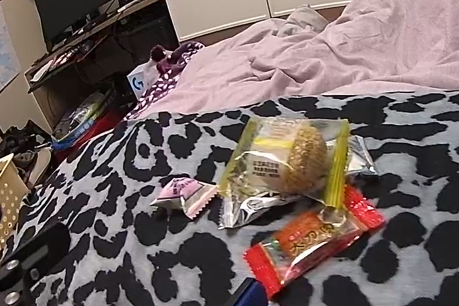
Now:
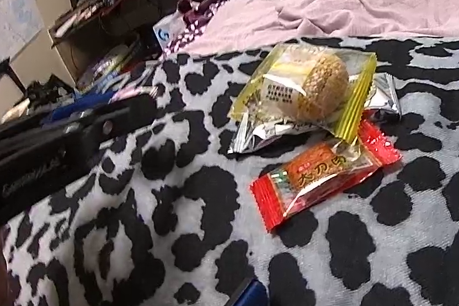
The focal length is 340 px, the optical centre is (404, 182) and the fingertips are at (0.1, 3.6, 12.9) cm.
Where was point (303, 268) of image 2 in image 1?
out of view
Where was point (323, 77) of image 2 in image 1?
[306, 150]
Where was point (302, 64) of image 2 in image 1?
[283, 138]
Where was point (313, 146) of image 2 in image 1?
[300, 214]
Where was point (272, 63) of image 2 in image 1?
[254, 136]
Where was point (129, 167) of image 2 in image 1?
[122, 230]
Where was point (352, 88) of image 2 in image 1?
[332, 156]
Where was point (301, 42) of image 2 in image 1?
[279, 106]
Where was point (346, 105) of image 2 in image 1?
[329, 174]
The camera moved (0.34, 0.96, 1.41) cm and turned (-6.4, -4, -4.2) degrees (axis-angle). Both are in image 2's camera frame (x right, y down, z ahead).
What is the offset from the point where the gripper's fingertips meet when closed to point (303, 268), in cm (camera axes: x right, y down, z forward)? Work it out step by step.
In image 1: out of view, so can't triangulate
Depth ~ 12.6 cm
Right of the camera ~ -4.0 cm
Down from the camera ~ 3.4 cm
From the fingertips = (right, down, depth) - fingertips = (-4.0, 3.4, 12.6) - (0.1, 3.6, 12.9) = (-4.1, -0.2, -0.3) cm
Between the fingers? maybe
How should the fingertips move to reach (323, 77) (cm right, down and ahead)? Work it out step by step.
In image 1: (306, 150)
Lens distortion: too large to triangulate
Depth ~ 15.0 cm
Right of the camera ~ -3.8 cm
Down from the camera ~ -4.9 cm
From the fingertips = (right, down, depth) - fingertips = (-3.8, -4.9, 15.0) - (0.1, 3.6, 12.9) = (-3.9, -8.5, 2.1) cm
Between the fingers? no
